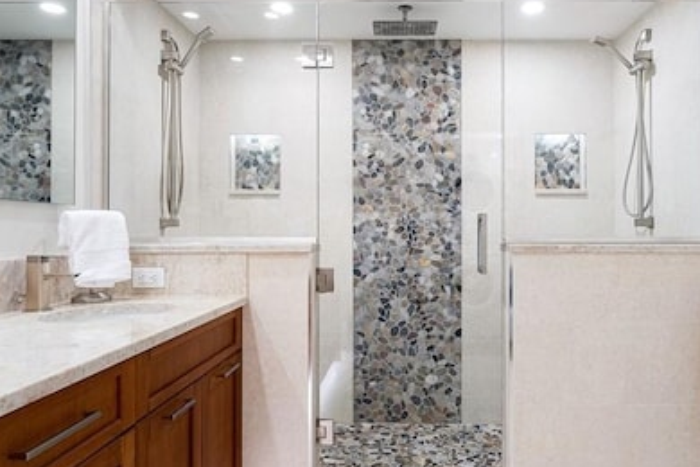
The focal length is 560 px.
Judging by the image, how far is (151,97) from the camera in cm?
243

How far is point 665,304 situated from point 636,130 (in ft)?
2.44

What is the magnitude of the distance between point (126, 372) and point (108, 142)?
1.34 m

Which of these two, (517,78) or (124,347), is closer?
(124,347)

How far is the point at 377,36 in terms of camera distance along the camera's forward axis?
7.99ft

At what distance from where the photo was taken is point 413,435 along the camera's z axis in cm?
261

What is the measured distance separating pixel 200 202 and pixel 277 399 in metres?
0.87

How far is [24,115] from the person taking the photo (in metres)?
1.88

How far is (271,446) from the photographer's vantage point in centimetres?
211

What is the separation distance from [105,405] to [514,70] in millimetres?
1964

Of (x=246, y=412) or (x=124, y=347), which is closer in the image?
(x=124, y=347)

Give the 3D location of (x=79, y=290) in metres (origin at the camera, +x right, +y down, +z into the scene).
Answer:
(-0.95, 0.20, 2.10)

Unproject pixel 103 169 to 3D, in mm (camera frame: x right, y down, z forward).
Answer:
(-965, -253, 2331)

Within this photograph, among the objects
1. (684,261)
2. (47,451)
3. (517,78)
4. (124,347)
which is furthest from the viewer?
(517,78)

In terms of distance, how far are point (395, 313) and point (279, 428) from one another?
0.79 m

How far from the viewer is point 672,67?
2203mm

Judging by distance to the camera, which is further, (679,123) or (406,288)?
(406,288)

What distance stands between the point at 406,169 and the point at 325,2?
0.77 metres

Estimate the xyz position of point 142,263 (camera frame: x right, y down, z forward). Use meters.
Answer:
(-0.77, 0.11, 2.21)

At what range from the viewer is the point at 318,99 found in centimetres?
239

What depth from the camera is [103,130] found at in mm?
2327

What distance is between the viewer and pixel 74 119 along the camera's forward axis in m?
2.14

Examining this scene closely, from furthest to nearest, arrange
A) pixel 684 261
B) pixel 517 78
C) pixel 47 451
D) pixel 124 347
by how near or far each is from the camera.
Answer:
pixel 517 78
pixel 684 261
pixel 124 347
pixel 47 451
